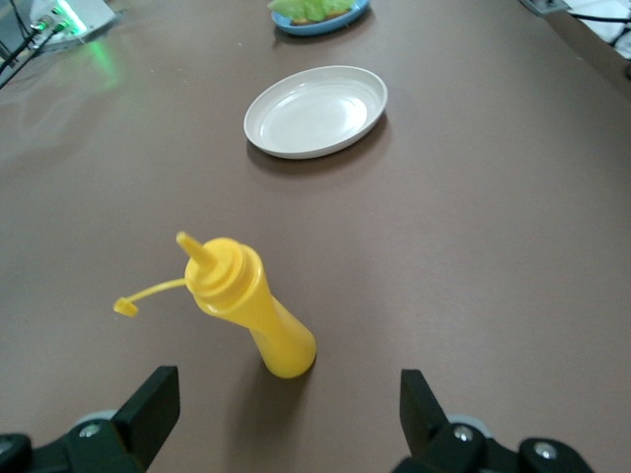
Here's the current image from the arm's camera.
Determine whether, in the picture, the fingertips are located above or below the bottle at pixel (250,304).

below

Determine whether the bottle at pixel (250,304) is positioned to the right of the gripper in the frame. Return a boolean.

false

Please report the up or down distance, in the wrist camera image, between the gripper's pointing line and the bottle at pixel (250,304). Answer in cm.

up by 1.4

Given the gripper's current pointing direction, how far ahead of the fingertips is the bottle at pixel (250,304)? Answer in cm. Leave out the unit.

6.3

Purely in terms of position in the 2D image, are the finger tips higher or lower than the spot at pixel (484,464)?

higher

